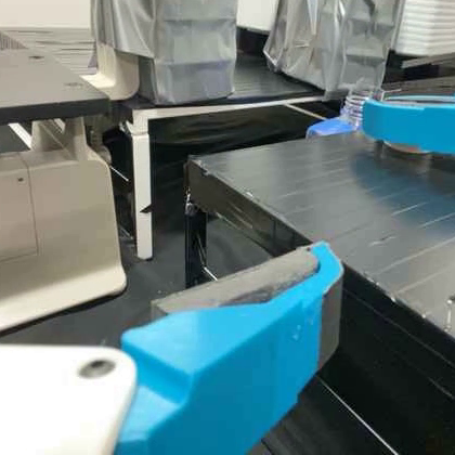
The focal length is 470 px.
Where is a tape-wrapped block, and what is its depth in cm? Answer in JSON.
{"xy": [348, 49], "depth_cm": 49.2}
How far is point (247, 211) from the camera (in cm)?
27.0
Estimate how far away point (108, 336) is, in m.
0.367
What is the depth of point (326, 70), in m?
0.500
